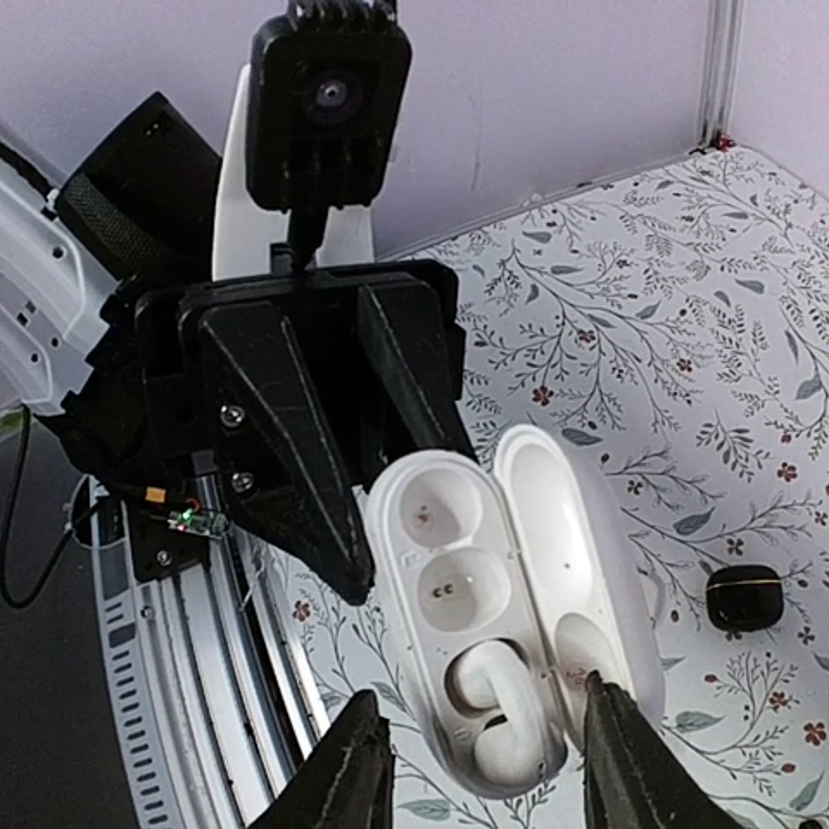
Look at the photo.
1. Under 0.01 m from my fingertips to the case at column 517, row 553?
No
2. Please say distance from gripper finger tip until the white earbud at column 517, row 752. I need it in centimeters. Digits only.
0.9
